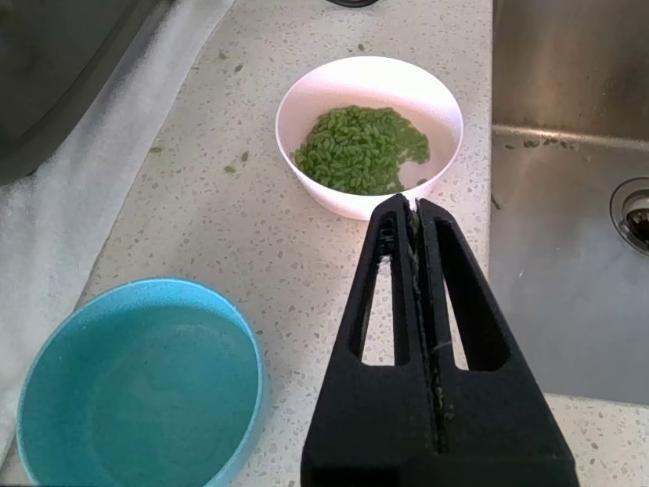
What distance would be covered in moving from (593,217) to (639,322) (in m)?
0.109

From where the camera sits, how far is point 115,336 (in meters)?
0.285

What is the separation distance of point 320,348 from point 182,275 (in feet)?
0.317

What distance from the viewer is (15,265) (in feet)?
1.043

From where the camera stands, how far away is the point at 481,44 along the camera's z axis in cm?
37.7

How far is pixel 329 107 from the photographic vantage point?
1.112 ft

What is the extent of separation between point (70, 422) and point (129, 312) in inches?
2.34

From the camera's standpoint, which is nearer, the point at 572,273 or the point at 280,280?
the point at 280,280

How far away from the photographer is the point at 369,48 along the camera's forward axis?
38.6 centimetres

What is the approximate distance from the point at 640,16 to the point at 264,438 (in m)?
0.442

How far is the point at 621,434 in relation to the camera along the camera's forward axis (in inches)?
10.16

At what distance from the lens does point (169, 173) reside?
0.348m

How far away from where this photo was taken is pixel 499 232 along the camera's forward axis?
0.466 metres

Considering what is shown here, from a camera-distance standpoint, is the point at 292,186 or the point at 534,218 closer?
the point at 292,186

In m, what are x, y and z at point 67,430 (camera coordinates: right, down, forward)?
(-0.126, 0.092, 0.261)

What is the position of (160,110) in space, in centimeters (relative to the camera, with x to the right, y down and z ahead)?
(-11.6, -9.5, 37.1)

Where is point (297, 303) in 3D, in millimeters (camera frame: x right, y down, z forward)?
(-16, 36, 305)

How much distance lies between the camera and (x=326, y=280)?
308 millimetres

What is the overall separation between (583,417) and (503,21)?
339 millimetres
